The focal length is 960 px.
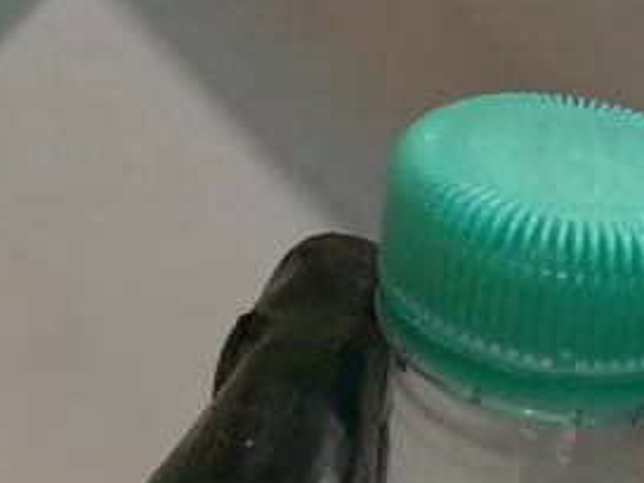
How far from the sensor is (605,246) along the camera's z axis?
6.9cm

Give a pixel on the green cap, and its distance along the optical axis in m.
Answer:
(562,246), 0.068 m

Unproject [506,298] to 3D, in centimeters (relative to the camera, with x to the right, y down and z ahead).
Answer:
(1.4, 0.4, 7.0)

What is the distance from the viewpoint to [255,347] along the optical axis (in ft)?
0.25

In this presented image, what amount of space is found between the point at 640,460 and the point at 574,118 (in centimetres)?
3.2

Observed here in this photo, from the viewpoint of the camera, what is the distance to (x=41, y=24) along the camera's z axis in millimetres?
248

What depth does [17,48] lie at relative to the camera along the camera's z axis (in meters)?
0.25

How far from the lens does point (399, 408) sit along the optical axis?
8.2 centimetres

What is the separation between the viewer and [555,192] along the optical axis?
7.3 centimetres

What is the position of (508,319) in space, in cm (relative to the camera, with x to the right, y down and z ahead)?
(1.4, 0.6, 7.1)

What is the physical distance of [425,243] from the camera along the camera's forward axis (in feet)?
0.24

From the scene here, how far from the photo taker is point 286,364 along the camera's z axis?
7.2 cm
